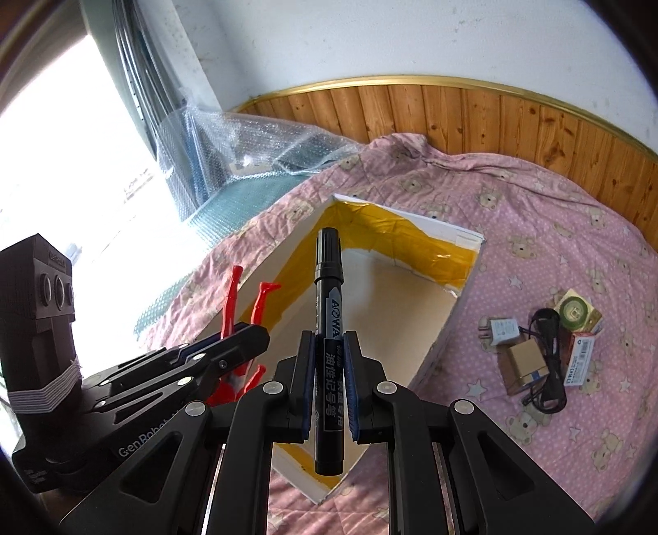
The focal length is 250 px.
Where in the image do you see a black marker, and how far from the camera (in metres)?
[328, 288], 0.132 metres

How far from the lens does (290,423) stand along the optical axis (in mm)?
67

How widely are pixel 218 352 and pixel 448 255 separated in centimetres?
29.0

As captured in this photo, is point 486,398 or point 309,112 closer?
point 486,398

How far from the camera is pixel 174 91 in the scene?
0.703m

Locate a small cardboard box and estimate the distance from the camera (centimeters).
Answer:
(522, 366), 20.8 centimeters

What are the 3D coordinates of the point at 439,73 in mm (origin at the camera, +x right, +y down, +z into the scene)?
(250, -440, 387)

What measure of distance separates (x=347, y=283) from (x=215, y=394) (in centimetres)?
29.6

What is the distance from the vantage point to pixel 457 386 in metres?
0.261

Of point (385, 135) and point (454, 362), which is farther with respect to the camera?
point (385, 135)

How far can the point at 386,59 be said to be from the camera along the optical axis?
43.0cm

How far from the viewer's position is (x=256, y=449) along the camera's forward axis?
0.172ft

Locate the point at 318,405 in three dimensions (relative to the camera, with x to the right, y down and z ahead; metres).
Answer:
(-0.003, 0.062, 0.107)

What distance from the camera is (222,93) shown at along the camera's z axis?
0.685 meters

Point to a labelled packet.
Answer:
[582, 362]

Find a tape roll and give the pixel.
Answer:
[574, 307]

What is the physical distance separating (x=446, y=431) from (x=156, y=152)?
3.585ft

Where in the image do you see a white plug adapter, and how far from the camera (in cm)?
(502, 331), 26.7 cm

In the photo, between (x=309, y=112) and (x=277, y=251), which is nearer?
(x=277, y=251)

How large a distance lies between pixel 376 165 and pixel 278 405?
0.586 meters

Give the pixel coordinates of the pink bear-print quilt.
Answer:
[555,214]

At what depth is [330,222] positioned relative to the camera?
1.262 ft

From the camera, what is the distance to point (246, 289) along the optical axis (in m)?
0.308
